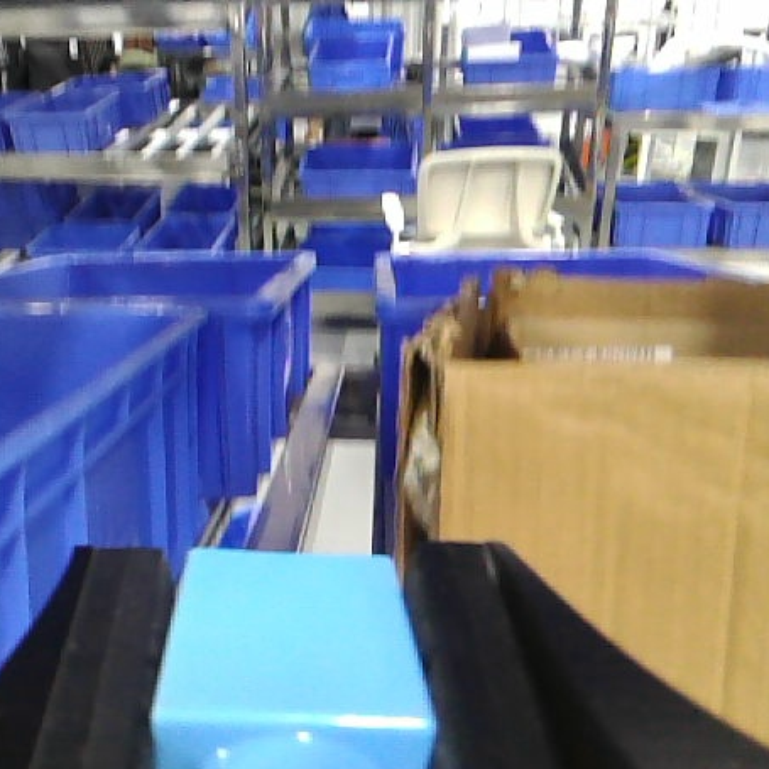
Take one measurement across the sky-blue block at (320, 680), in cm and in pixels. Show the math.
True span: about 2.8 cm
Opposite edges: (159, 680), (423, 680)
Span in pixels = 423 - 159 = 264 px
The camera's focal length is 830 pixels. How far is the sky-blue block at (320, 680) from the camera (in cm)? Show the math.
Distance = focal length * true span / span in pixels = 830 * 2.8 / 264 = 8.8 cm
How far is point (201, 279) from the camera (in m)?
1.111
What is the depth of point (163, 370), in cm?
51.0
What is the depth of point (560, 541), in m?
0.322
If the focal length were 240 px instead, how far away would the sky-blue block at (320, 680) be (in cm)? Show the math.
Distance = focal length * true span / span in pixels = 240 * 2.8 / 264 = 2.5 cm
